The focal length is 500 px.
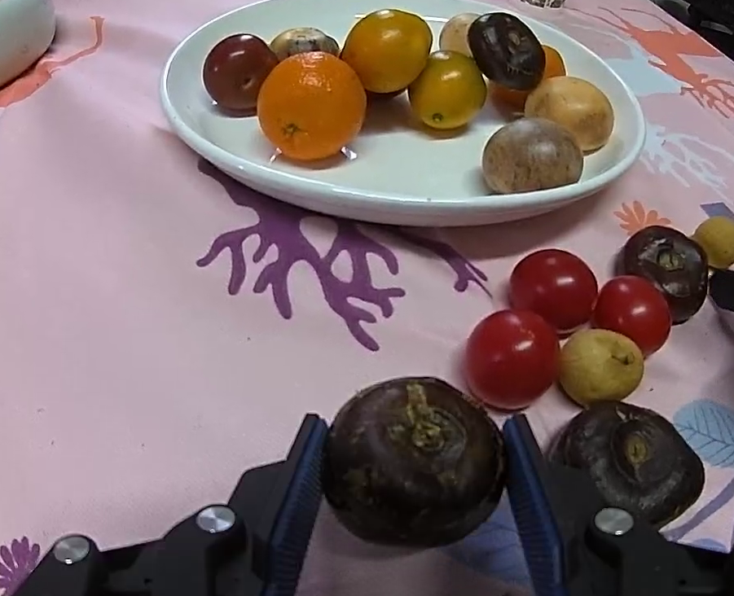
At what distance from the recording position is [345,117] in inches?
7.62

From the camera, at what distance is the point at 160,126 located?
0.23 meters

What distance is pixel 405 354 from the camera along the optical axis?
162 mm

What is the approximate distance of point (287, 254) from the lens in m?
0.18

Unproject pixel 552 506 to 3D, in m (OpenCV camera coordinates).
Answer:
(0.032, 0.036, 0.077)

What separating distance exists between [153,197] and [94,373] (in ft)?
0.28

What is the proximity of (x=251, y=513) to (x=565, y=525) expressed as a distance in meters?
0.05

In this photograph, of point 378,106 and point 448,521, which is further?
point 378,106

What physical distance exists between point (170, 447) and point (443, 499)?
0.09m

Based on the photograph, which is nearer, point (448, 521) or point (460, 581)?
point (448, 521)

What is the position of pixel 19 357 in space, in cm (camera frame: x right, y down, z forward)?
(-12.8, 2.1, 15.0)

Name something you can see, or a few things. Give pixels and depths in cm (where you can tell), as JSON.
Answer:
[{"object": "dark brown fruit", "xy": [414, 462], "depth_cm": 9.9}, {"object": "small yellow fruit", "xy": [601, 364], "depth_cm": 13.7}, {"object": "white plate", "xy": [414, 193]}, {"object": "pink tablecloth", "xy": [88, 352], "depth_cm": 15.5}]

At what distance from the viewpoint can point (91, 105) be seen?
24.3 centimetres

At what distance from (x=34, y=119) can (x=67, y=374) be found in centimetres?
19.2

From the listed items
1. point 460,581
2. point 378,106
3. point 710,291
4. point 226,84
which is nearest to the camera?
point 460,581

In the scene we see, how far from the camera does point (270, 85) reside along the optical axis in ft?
0.61

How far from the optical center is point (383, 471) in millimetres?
98

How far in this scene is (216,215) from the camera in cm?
19.2
